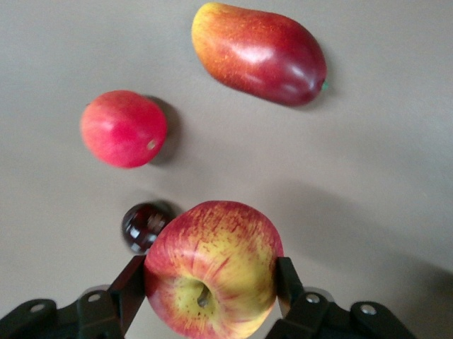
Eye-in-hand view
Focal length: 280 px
Check whether the uniformly red round fruit located at (124,128) measures more than 4 cm from side to side.
Yes.

Compare the red-and-yellow mottled apple located at (213,272) with the uniformly red round fruit located at (124,128): which one is closer to the camera? Answer in a sentence.
It's the red-and-yellow mottled apple.

For the log: distance between the small dark glossy fruit located at (143,226) and the red-and-yellow mottled apple located at (213,272)? Tell me briefly.
About 18.3 cm apart.

